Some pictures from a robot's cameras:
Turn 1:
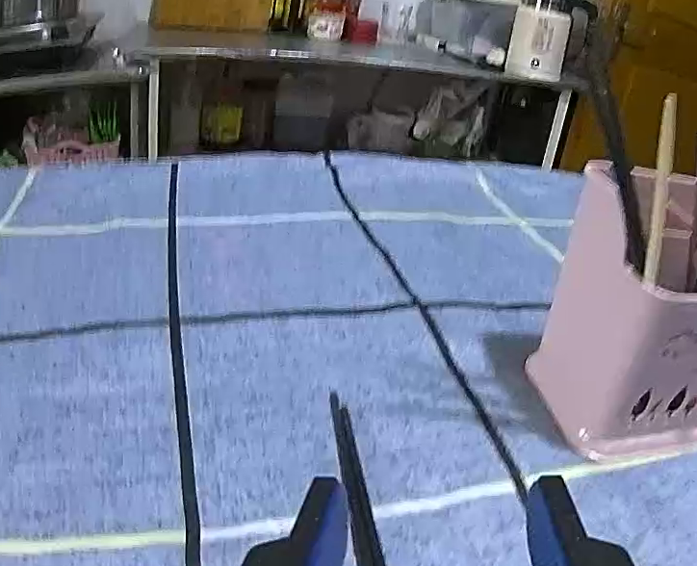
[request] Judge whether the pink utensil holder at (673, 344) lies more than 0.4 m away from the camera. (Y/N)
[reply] N
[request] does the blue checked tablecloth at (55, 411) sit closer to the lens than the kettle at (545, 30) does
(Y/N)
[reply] Y
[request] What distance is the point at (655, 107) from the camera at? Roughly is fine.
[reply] 1.6 m
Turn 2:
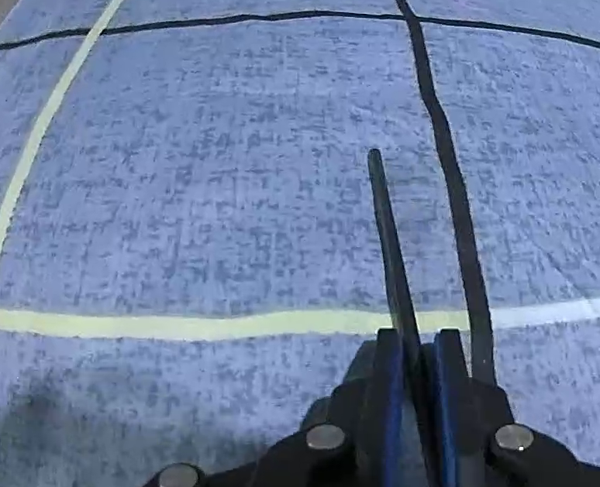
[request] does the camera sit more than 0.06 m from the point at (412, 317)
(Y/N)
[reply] Y
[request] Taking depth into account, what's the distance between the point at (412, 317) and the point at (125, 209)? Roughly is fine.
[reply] 0.1 m
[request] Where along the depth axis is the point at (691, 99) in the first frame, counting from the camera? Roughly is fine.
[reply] 1.6 m
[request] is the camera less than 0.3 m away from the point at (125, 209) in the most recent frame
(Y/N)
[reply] Y
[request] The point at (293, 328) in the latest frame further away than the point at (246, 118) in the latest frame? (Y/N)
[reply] N
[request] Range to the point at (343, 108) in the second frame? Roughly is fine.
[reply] 0.2 m
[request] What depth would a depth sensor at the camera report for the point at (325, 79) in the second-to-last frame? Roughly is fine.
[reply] 1.6 m
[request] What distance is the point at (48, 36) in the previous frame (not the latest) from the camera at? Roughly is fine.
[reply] 1.1 m
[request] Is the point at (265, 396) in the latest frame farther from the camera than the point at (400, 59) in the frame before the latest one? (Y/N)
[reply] N
